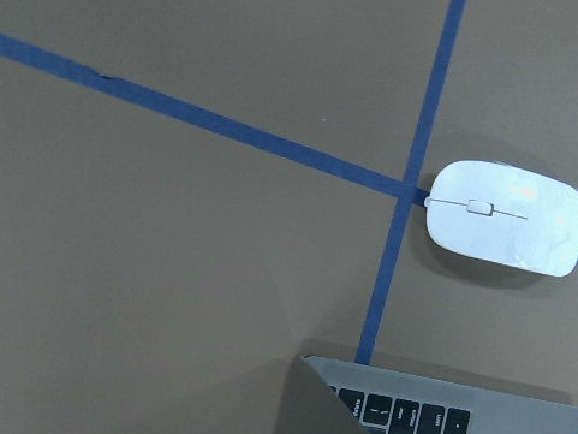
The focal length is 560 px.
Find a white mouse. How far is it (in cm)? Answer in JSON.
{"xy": [501, 213], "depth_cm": 33.2}
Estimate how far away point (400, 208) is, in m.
0.335
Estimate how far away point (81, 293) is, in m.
0.284
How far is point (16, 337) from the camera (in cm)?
27.6
